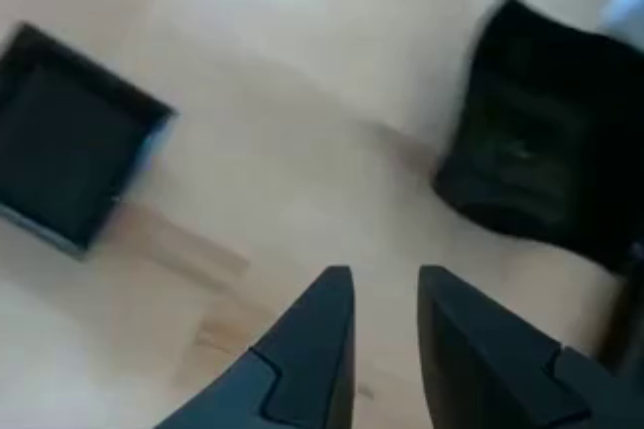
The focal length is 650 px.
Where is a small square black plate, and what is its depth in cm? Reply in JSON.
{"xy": [38, 147], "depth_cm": 22.9}
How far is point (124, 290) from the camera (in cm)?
23.7
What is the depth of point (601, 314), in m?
0.27
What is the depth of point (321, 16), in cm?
26.6
